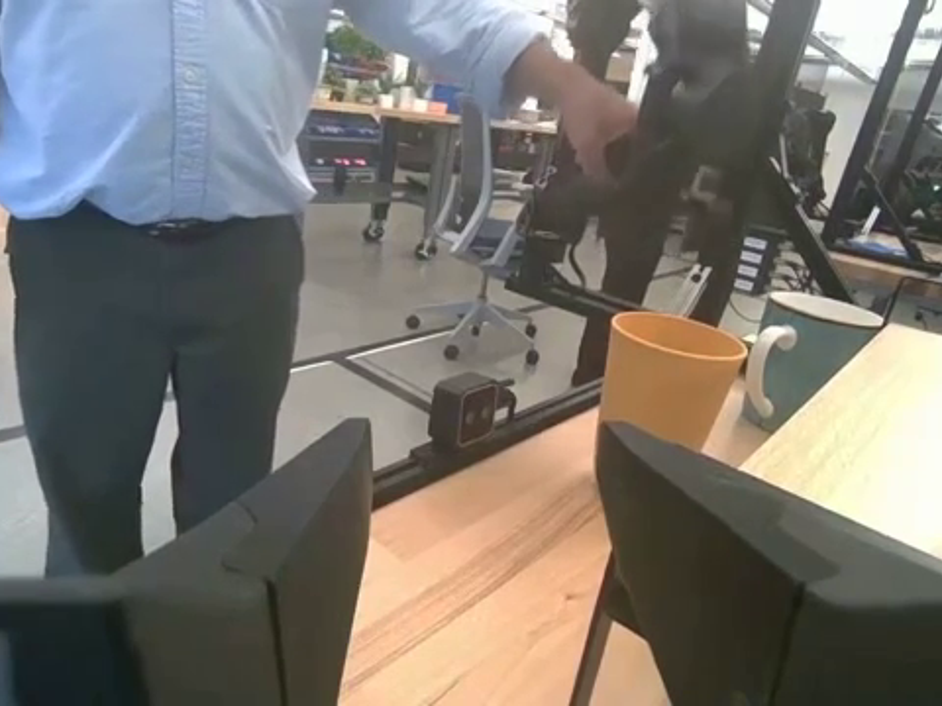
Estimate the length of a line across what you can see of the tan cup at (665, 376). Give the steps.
True size: about 7.6 cm
Edge pixels: (606, 360), (727, 393)
Size in pixels = sqrt((727 - 606)^2 + (393 - 360)^2) = 125 px
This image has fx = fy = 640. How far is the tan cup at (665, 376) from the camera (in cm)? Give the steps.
Distance = focal length * true size / size in pixels = 640 * 7.6 / 125 = 38.9 cm
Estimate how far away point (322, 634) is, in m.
0.082
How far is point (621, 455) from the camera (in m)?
0.094
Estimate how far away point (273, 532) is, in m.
0.069
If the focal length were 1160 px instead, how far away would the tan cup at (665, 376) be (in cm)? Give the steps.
Distance = focal length * true size / size in pixels = 1160 * 7.6 / 125 = 70.5 cm
